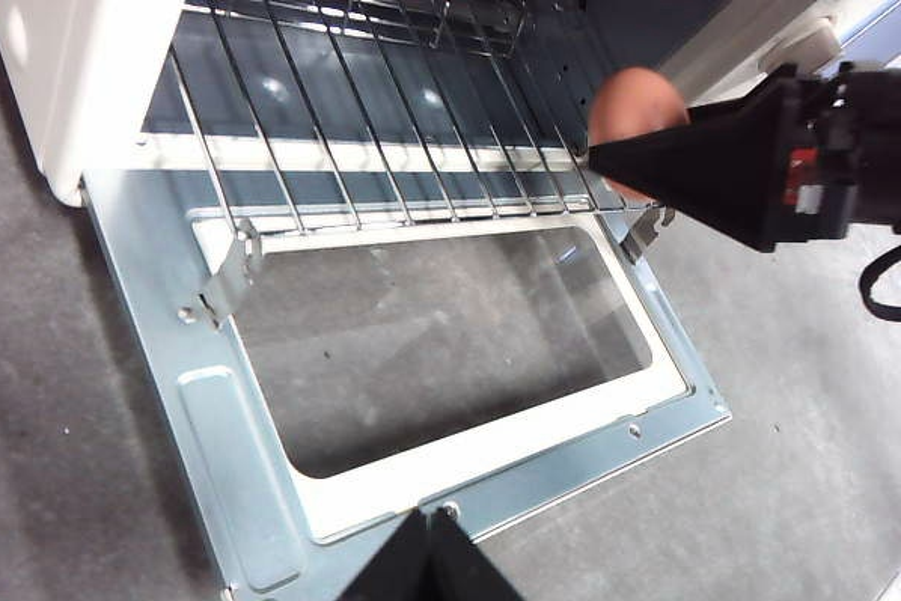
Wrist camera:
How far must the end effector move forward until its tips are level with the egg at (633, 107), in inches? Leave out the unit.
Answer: 9.2
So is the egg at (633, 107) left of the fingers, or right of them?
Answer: right
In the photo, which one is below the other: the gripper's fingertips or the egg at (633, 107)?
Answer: the gripper's fingertips
